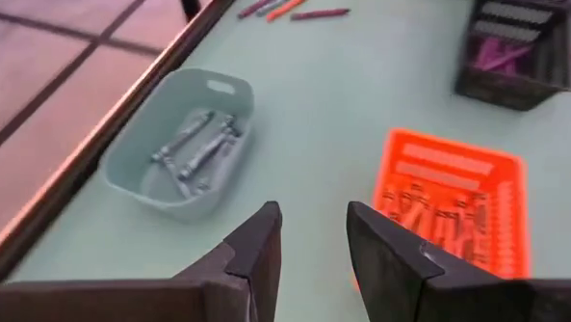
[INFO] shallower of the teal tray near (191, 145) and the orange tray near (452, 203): The orange tray.
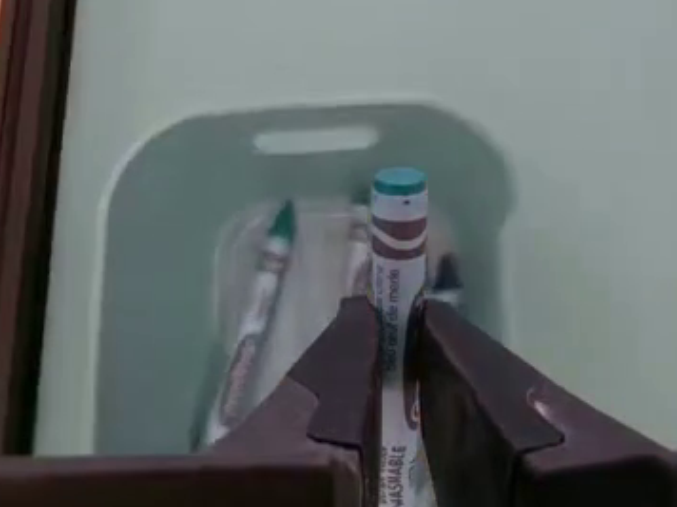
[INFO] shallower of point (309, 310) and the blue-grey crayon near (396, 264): The blue-grey crayon near (396, 264).
